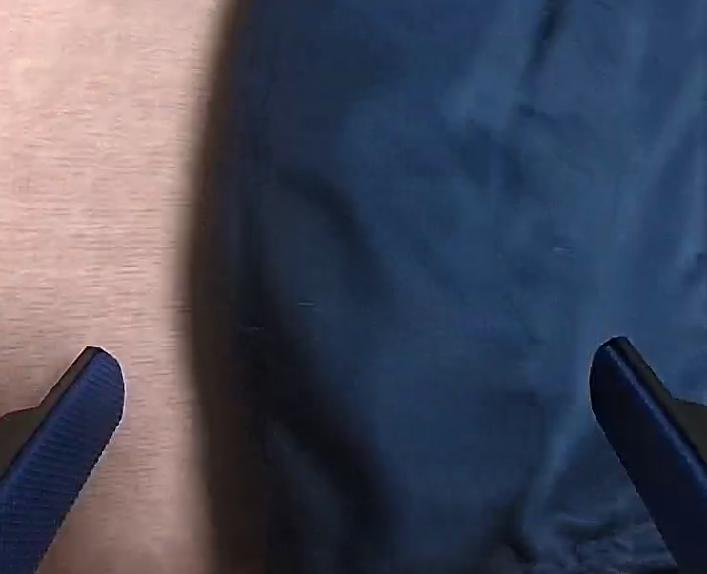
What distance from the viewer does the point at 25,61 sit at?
0.372ft

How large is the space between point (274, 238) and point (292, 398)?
0.037 meters

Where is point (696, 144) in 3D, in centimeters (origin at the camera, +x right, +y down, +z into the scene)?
(16.5, -6.2, 24.3)

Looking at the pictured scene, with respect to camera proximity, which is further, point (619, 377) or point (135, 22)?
point (135, 22)

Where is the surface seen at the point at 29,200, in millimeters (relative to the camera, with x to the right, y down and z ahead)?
(-74, -17, 118)

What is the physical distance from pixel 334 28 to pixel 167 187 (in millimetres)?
55

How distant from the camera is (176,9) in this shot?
0.131m

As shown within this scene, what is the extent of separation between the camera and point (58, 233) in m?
0.123

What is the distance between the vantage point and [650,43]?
0.710ft

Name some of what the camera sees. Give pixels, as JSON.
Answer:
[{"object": "large navy blue jacket", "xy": [532, 128]}]

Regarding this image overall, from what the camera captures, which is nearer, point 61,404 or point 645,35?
point 61,404

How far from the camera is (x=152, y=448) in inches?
5.44

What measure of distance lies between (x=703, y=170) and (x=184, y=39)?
24.3cm

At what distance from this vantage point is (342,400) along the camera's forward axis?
0.424ft

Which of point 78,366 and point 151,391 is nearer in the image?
point 78,366

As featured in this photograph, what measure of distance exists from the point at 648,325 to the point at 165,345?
18.8cm

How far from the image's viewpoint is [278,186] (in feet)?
0.422

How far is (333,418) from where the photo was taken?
5.12 inches
